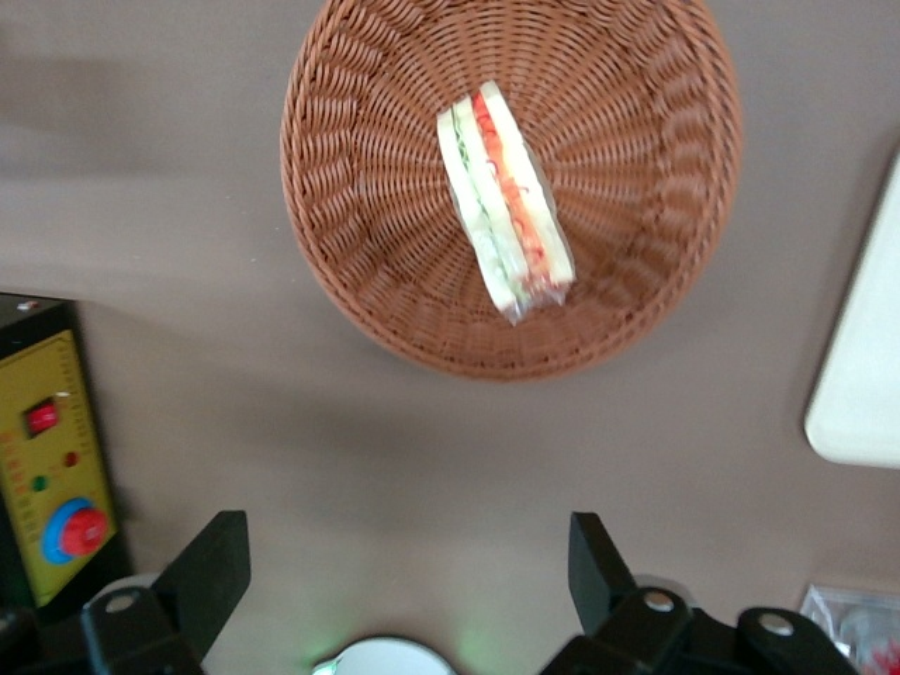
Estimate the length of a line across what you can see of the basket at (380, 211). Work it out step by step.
Actual size ≈ 29.0 cm
Opposite edges: (284, 190), (731, 190)
Size in pixels = 731 - 284 = 447 px
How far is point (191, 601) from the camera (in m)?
0.116
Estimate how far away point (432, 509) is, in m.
0.526
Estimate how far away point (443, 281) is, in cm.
42.7
